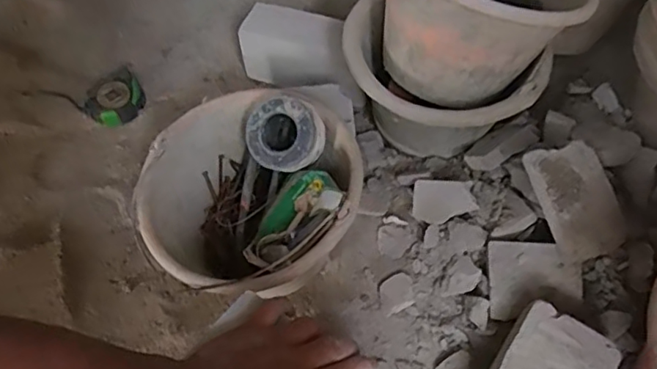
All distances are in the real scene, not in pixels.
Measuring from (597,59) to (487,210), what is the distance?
1.107 ft

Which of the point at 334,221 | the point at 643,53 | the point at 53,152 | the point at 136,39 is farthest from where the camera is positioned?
the point at 136,39

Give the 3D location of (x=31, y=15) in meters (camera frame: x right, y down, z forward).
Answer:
(-0.523, -0.299, 1.023)

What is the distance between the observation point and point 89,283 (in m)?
0.752

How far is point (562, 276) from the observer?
0.663 metres

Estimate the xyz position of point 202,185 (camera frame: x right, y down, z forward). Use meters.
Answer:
(-0.160, 0.001, 0.739)

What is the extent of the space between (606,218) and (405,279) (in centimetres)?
24.4

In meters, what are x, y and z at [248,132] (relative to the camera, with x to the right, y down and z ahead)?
(-0.092, -0.060, 0.674)

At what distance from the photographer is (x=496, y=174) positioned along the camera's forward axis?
29.71 inches

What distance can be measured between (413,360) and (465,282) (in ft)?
0.360

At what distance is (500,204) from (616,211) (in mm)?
131

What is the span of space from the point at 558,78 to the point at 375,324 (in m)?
0.463

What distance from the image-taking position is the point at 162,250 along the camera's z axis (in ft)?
1.994

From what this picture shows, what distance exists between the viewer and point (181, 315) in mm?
726

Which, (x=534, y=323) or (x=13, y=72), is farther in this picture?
(x=13, y=72)

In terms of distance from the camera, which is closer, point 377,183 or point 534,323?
point 534,323

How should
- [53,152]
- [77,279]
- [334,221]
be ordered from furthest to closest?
[53,152]
[77,279]
[334,221]

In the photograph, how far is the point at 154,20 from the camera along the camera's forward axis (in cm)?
102.4

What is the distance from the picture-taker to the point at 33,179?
2.729 ft

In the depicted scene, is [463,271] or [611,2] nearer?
[463,271]

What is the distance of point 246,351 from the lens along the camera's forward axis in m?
0.466

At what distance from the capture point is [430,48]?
639 millimetres

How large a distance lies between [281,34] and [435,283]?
0.424 metres
